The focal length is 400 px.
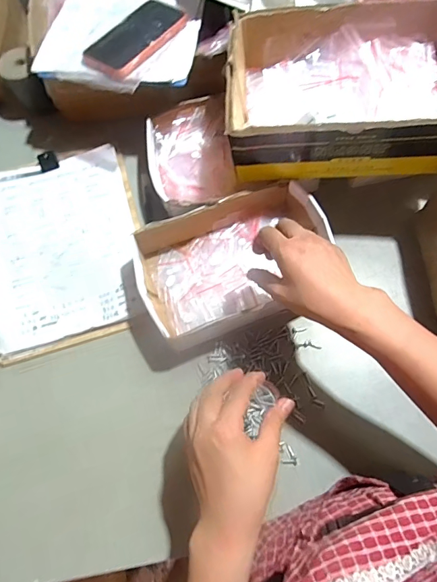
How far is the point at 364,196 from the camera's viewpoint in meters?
0.617

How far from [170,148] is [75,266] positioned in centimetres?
22.9

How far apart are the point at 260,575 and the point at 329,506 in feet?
0.296

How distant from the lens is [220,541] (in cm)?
34.3

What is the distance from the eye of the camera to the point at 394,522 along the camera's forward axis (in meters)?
0.296

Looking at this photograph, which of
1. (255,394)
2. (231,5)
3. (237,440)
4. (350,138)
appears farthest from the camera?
(231,5)

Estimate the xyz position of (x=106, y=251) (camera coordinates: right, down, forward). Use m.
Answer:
(-0.161, -0.058, 0.582)

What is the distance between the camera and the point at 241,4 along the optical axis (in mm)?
606

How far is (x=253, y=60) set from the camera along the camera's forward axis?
0.590 m

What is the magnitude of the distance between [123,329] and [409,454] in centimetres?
39.4

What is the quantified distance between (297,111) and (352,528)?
0.506 meters

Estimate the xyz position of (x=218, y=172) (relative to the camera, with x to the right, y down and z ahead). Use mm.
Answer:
(1, -178, 595)

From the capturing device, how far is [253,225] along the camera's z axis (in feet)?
1.894

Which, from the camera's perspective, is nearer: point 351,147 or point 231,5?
point 351,147

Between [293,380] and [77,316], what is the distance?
301 millimetres

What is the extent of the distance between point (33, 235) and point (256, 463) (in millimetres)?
456

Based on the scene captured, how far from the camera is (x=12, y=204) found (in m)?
0.618

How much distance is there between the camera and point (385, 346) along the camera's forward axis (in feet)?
1.173

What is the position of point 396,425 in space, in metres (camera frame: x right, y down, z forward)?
(0.222, 0.168, 0.497)

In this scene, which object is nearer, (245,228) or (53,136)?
(245,228)

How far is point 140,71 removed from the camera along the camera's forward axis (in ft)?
1.802

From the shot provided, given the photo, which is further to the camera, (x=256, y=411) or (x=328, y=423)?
(x=328, y=423)

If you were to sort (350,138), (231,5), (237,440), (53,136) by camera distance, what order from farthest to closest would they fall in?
(53,136), (231,5), (350,138), (237,440)
